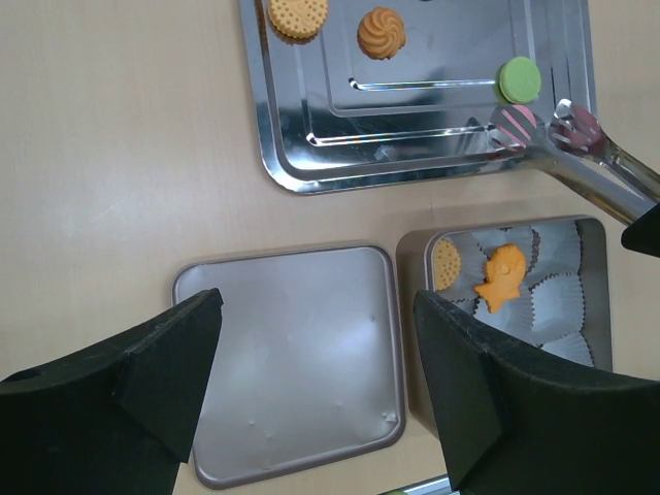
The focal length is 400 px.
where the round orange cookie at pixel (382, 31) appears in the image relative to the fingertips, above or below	above
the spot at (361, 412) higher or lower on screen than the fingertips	lower
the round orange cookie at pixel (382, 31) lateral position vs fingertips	right by 1.9 inches
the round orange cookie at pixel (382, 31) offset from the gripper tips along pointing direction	11.0 inches
